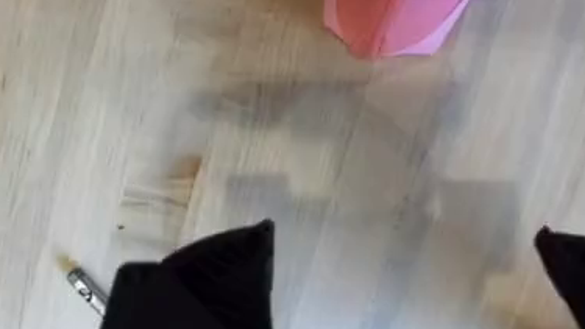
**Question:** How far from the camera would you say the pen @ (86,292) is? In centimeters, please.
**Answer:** 38.9 cm

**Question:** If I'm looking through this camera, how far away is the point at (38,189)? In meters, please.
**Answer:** 0.392 m

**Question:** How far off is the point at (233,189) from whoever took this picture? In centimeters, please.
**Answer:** 38.6 cm

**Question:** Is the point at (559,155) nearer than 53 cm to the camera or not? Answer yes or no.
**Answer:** yes

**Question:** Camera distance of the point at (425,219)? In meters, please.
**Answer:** 0.381 m

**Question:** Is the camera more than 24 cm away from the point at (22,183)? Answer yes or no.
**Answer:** yes

